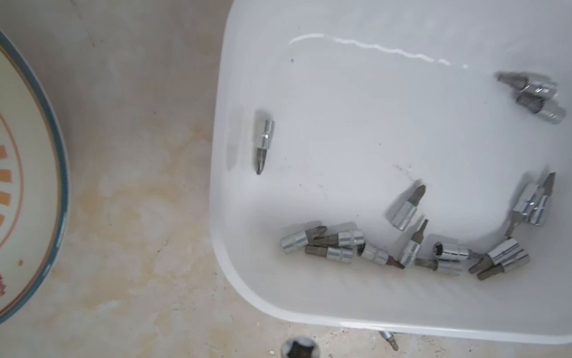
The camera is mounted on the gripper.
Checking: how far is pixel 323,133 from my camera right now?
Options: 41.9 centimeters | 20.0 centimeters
20.0 centimeters
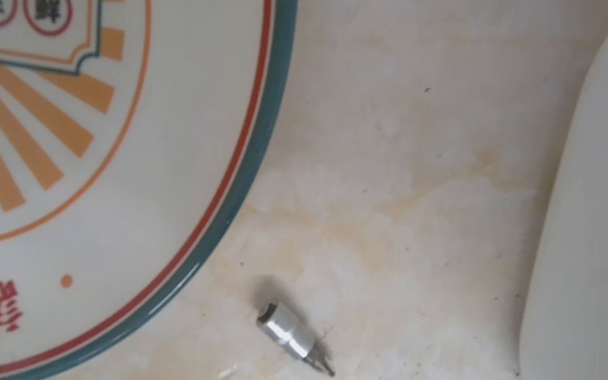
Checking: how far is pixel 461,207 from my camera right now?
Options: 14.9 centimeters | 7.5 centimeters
14.9 centimeters
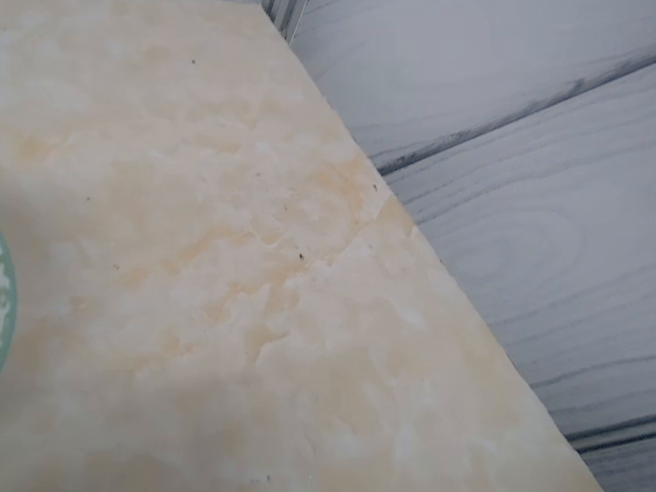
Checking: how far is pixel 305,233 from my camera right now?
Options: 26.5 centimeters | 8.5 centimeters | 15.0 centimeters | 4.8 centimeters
26.5 centimeters
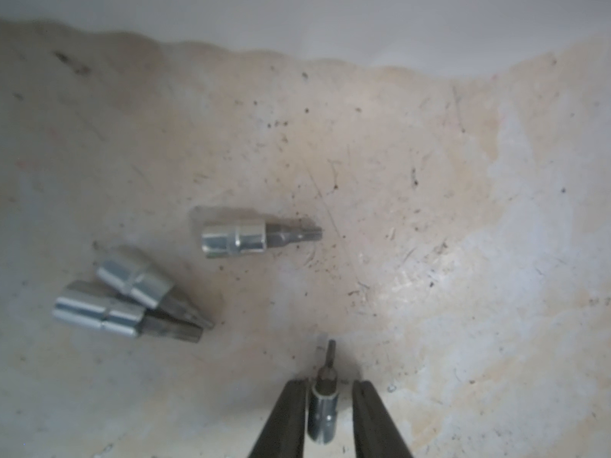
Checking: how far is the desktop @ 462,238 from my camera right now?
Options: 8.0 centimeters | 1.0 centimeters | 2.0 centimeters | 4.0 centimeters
8.0 centimeters
